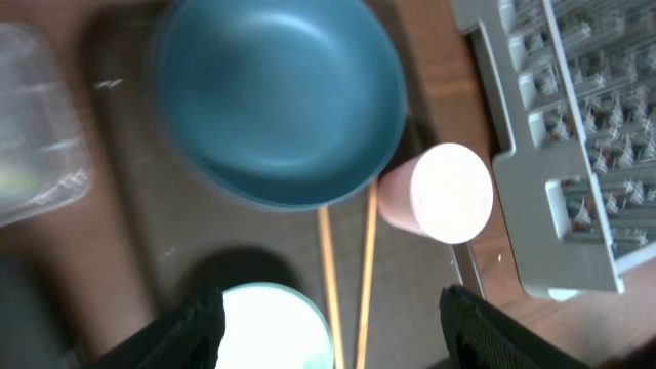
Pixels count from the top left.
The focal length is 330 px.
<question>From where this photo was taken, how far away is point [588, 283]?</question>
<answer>31.1 centimeters.</answer>
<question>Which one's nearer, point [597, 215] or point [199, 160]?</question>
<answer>Point [199, 160].</answer>
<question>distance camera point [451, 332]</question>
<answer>8.9 centimeters.</answer>
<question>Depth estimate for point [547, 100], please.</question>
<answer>31.6 centimeters.</answer>
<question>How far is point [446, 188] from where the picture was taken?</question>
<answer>26.6 centimeters.</answer>
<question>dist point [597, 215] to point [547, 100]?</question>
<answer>11.4 centimeters.</answer>
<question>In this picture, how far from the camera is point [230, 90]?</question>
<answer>29.1 centimeters.</answer>
